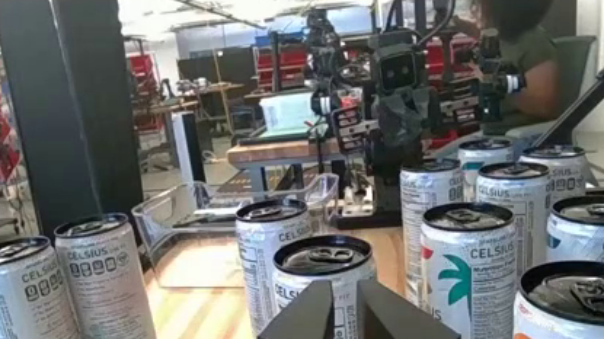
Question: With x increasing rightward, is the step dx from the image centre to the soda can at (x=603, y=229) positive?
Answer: Yes

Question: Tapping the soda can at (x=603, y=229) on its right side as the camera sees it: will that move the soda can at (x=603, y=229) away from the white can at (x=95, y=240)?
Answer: No

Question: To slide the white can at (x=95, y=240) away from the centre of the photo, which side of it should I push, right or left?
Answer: Right

